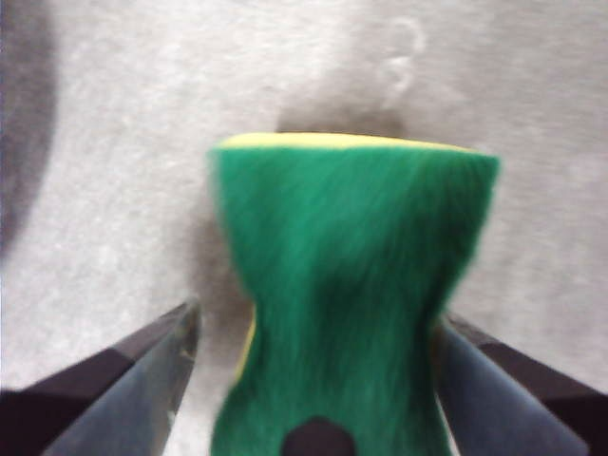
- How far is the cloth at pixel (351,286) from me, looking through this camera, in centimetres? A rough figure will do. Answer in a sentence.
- The cloth at pixel (351,286) sits 10 cm from the camera.
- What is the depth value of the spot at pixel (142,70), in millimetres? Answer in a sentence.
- The range from the camera to the spot at pixel (142,70) is 135 mm.
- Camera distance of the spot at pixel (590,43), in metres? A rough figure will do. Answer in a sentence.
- In this image, the depth of the spot at pixel (590,43) is roughly 0.13 m.
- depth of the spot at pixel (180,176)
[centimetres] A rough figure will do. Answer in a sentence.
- The distance between the lens and the spot at pixel (180,176) is 14 cm.
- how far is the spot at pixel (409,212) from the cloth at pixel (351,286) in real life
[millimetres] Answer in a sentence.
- The Euclidean distance from the cloth at pixel (351,286) to the spot at pixel (409,212) measures 22 mm.
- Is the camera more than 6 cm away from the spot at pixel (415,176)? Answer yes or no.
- yes
